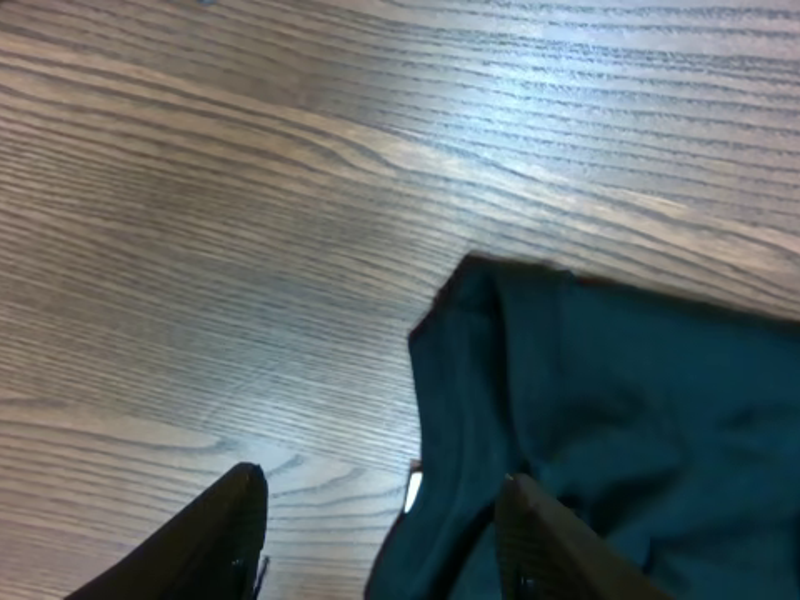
Operator: Left or right: where is the black fabric at [710, 424] relative to the jaws? Reply in plain English.
Robot: For the black fabric at [710, 424], it's right.
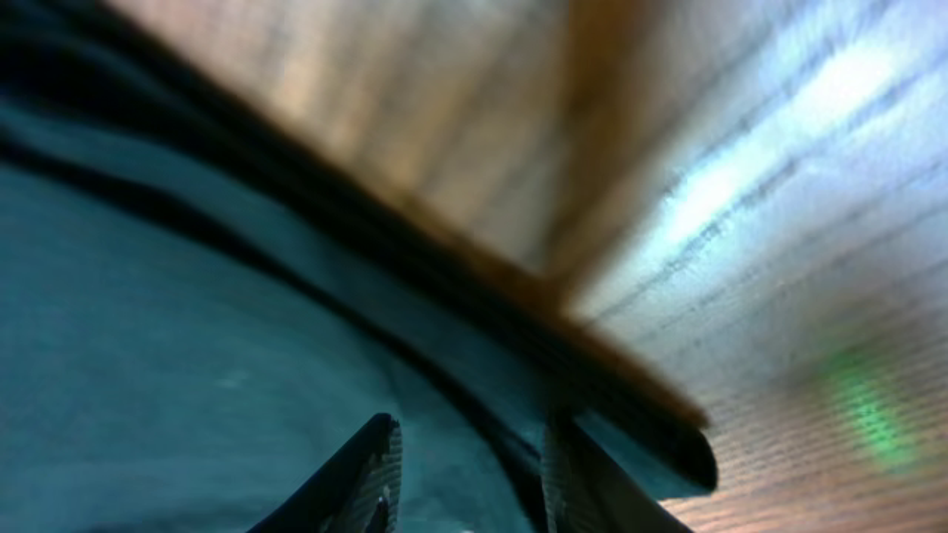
Operator: Left or right: where is the black fabric at [234, 313] relative to the jaws? Reply in plain English.
Robot: For the black fabric at [234, 313], it's left.
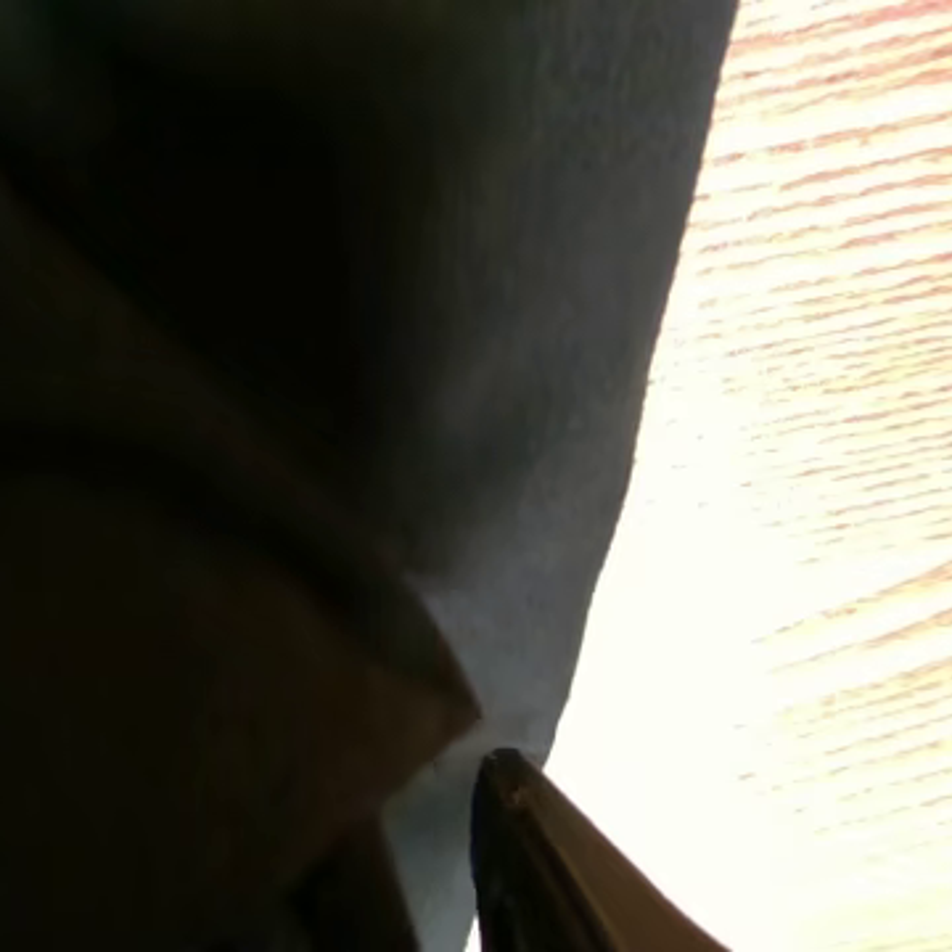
Operator: Left or right: where is the dark cloth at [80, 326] relative to the jaws? Reply in plain English.
Robot: For the dark cloth, it's left.
